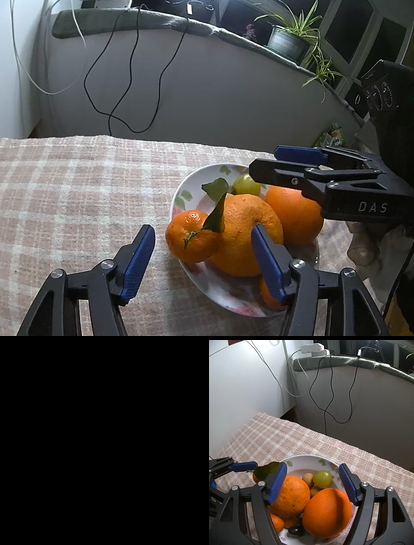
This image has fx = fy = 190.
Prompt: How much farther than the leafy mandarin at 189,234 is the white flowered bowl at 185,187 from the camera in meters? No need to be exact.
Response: The distance from the camera to the white flowered bowl at 185,187 exceeds that to the leafy mandarin at 189,234 by 0.07 meters.

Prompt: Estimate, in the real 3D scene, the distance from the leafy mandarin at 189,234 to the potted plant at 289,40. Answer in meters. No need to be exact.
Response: The actual distance between the leafy mandarin at 189,234 and the potted plant at 289,40 is close to 0.69 meters.

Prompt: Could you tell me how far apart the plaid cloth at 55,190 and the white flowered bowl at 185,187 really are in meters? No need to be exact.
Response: A string stretched from the plaid cloth at 55,190 to the white flowered bowl at 185,187 would measure 0.15 meters.

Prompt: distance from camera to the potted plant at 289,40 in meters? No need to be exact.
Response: The potted plant at 289,40 has a depth from the camera of 0.49 meters.

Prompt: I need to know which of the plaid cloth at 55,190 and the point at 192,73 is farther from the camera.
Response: Seen from the camera, of the plaid cloth at 55,190 and the point at 192,73 the further one is the point at 192,73.

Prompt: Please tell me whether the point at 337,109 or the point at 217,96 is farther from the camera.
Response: Of the point at 337,109 and the point at 217,96, the more remote from the camera is the point at 337,109.

